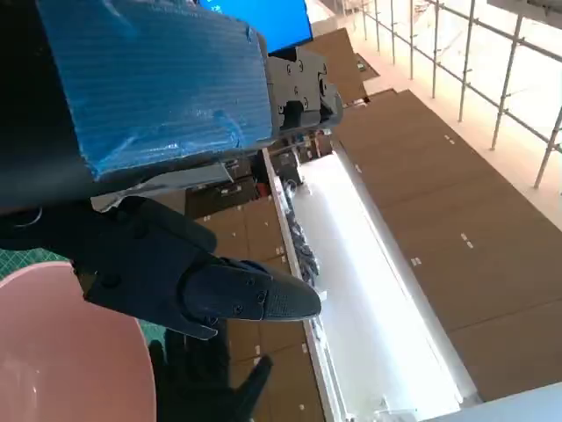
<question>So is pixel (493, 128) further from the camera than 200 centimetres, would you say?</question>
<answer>Yes.</answer>
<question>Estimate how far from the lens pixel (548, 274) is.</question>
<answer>I'd estimate 187 centimetres.</answer>
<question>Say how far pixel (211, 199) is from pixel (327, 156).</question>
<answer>Around 116 centimetres.</answer>
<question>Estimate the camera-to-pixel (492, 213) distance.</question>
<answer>Roughly 221 centimetres.</answer>
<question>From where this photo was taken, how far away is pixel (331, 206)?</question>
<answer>287 centimetres or so.</answer>
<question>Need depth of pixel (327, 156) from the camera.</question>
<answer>About 328 centimetres.</answer>
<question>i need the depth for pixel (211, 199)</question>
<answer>It's roughly 300 centimetres from the lens.</answer>
